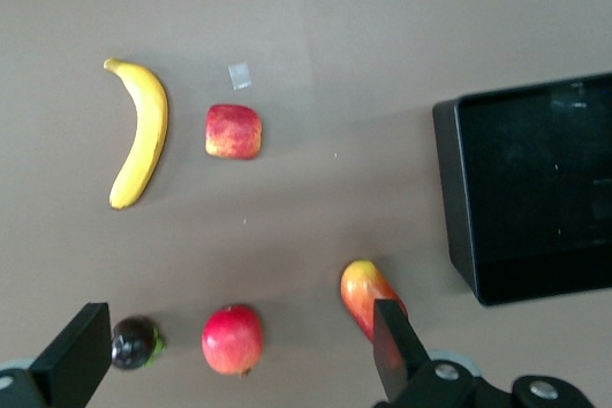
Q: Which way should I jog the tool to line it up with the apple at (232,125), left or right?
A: Left
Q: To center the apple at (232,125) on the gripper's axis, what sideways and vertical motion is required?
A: Left: 38 millimetres / up: 50 millimetres
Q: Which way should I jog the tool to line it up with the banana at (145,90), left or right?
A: Left
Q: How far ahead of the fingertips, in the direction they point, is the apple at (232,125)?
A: Approx. 364 millimetres
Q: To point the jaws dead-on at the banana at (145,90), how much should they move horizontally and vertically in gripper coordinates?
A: Left: 147 millimetres / up: 92 millimetres
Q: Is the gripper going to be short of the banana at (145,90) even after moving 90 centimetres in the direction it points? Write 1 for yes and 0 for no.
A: 0
